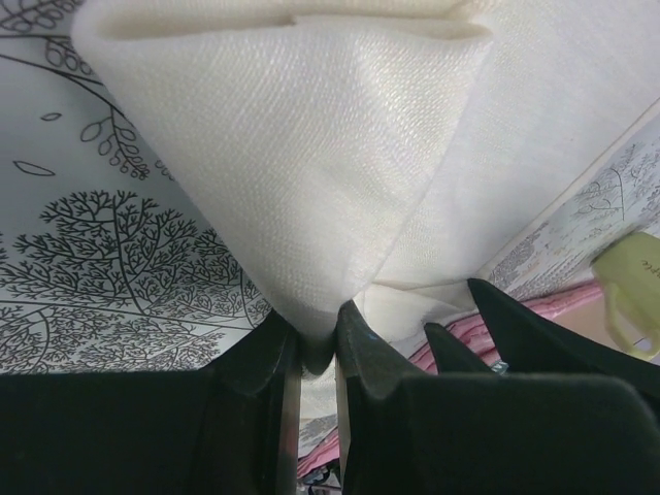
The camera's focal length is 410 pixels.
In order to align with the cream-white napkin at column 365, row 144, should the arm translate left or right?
right
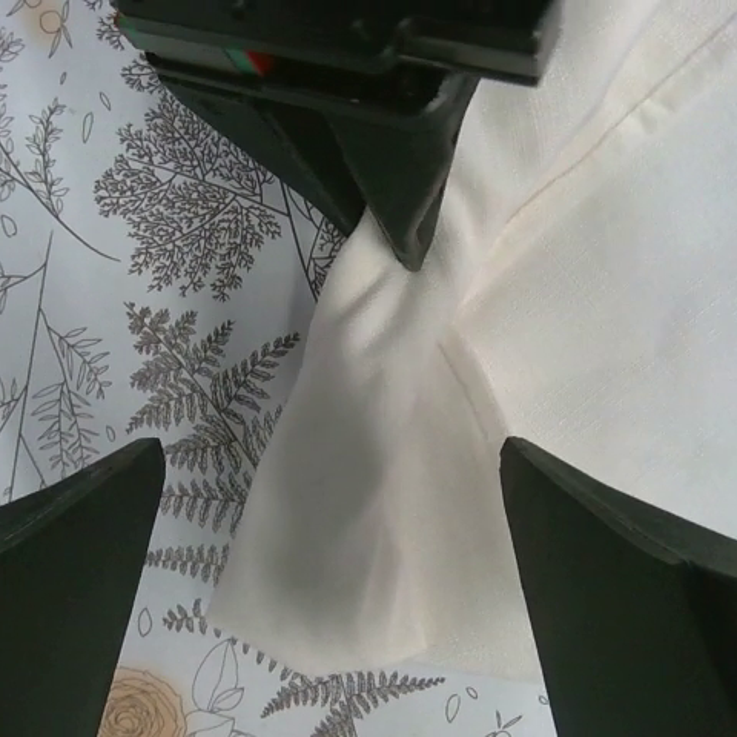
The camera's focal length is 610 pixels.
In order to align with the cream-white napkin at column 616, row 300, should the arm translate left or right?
right
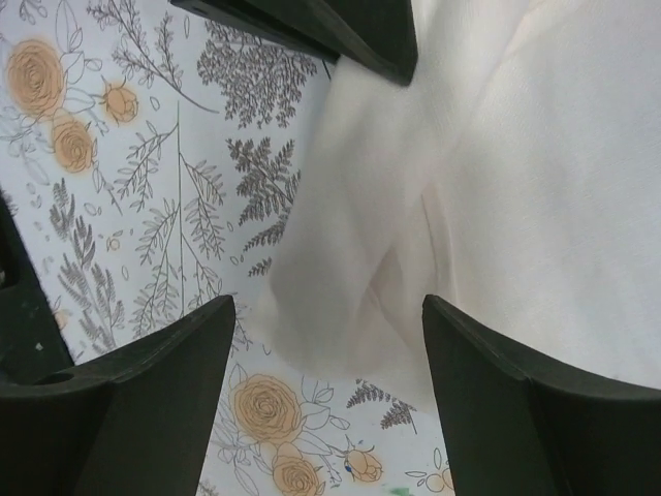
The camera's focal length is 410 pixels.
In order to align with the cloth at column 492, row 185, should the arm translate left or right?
right
